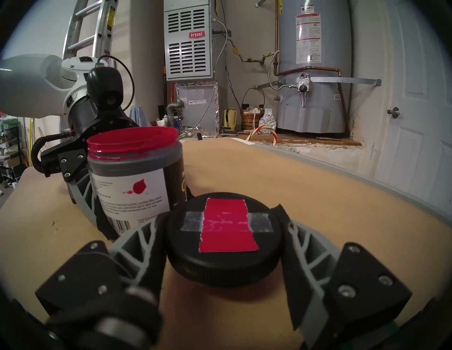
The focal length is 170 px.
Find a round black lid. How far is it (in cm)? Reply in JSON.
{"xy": [250, 227], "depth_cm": 9.3}
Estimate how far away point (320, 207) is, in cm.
16.8
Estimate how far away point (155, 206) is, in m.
0.11
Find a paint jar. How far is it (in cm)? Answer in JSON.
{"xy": [135, 164], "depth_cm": 9.8}
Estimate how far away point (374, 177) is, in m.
1.06
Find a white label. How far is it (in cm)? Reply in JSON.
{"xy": [131, 199], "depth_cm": 10.4}
